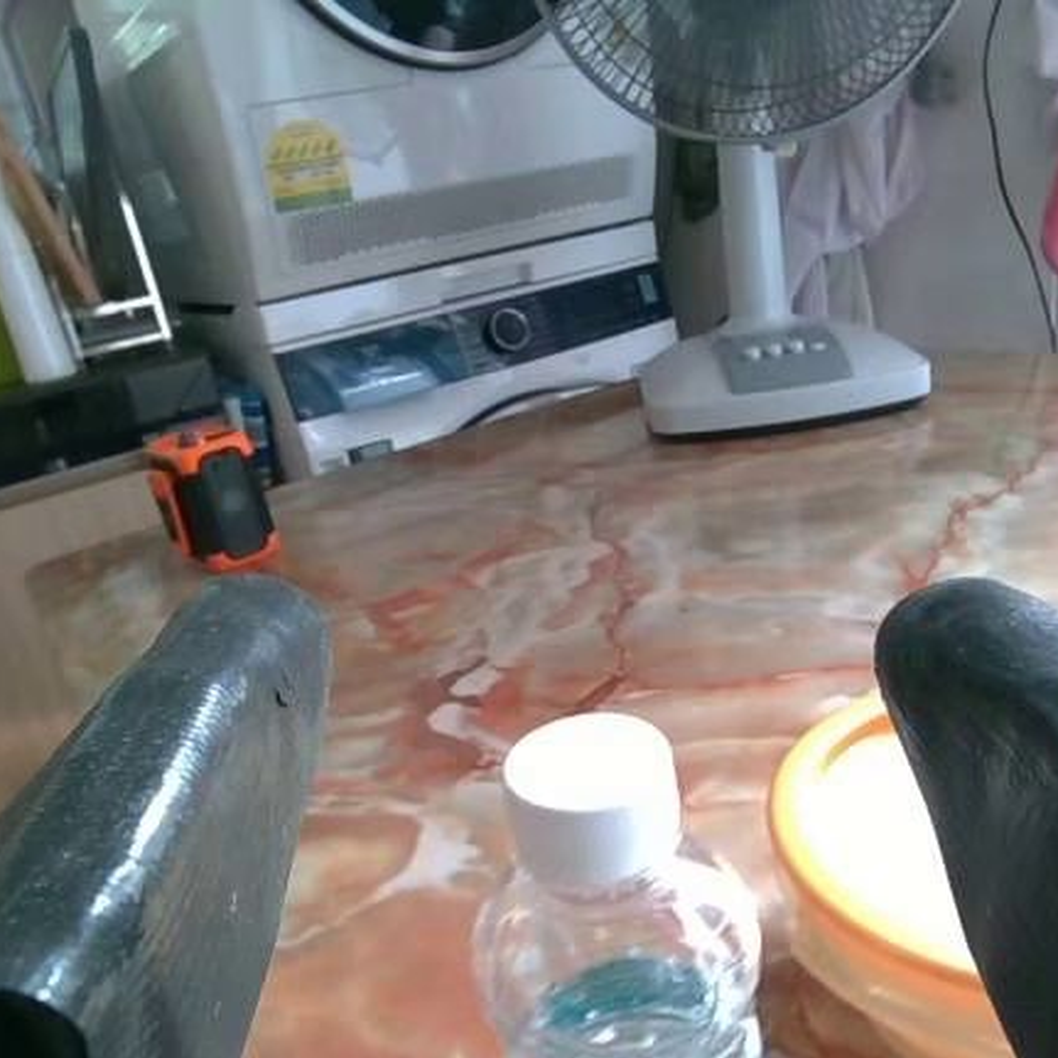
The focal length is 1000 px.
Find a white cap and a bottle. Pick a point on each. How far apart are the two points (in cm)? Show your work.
White cap: at (592, 779), depth ~ 17.1 cm
Bottle: at (619, 943), depth ~ 17.2 cm
Offset in the image plane ~ 2.9 cm
Depth offset = 17.2 - 17.1 = 0.1 cm
Straight-line distance = sqrt(offset in the image plane**2 + depth offset**2) = sqrt(2.9**2 + 0.1**2) = 2.9 cm
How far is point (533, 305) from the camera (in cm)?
122.5
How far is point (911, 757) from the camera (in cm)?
10.0
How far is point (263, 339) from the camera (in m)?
1.089
